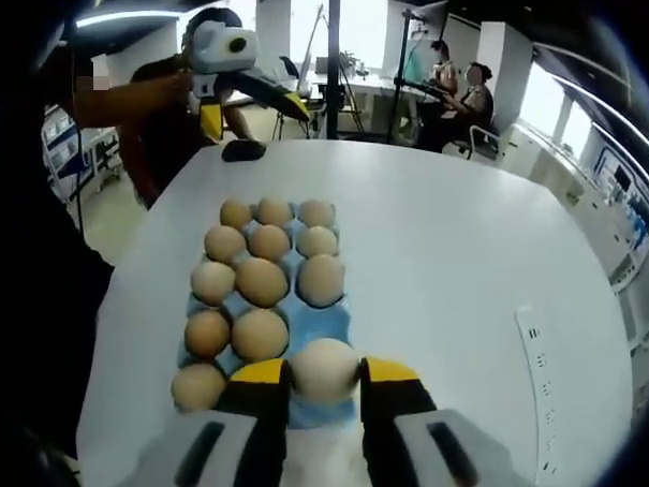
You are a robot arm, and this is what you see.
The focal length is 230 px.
The depth at point <255, 324> is 14.6 cm.
Between point <369, 133> and point <150, 227>, the one lying at greater depth is point <369, 133>.
Of point <209, 399> and point <333, 293>, the one sitting further away is point <333, 293>.
By my estimate, point <428, 368> is 17.4 cm from the camera.
